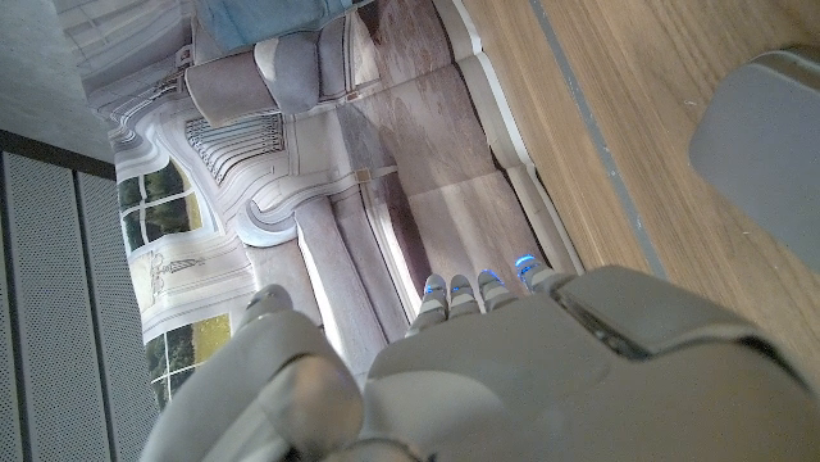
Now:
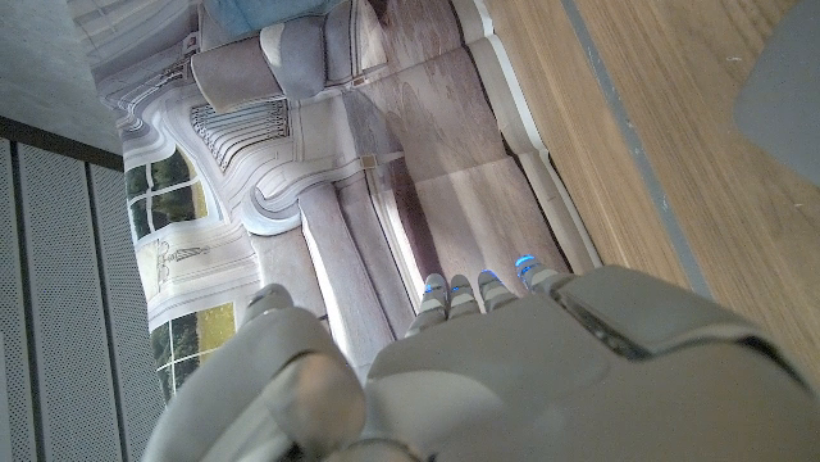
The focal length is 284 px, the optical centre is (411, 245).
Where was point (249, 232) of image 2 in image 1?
[244, 244]
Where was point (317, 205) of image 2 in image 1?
[312, 218]
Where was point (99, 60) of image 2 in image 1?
[90, 71]
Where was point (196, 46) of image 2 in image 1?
[190, 59]
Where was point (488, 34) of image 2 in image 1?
[477, 51]
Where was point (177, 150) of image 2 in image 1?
[171, 162]
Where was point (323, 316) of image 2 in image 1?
[319, 325]
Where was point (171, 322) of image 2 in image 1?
[166, 334]
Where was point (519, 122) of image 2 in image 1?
[507, 137]
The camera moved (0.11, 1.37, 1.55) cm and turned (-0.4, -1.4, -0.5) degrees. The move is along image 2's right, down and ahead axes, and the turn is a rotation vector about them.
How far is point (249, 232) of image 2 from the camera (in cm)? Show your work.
Match in image 1: (244, 244)
Lens distortion: small
Without the rotation = (244, 244) rotated by (0.4, 1.4, 0.5) degrees = (253, 241)
Parallax in y = 241 − 232 = 9 px, too small to triangulate
Depth ≈ 56.9 cm
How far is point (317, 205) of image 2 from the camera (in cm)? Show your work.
Match in image 1: (312, 218)
Lens distortion: small
Without the rotation = (312, 218) rotated by (0.4, 1.4, 0.5) degrees = (320, 215)
Parallax in y = 215 − 205 = 10 px
Pixels from centre = 215 − 245 = -30 px
Depth = (focal length × move down − pixels from centre × move ahead) / parallax = (284 × 1.37 − (-30) × 1.55) / 10 = (389.08 − (-46.5)) / 10 = 435.58 / 10 = 43.6 cm
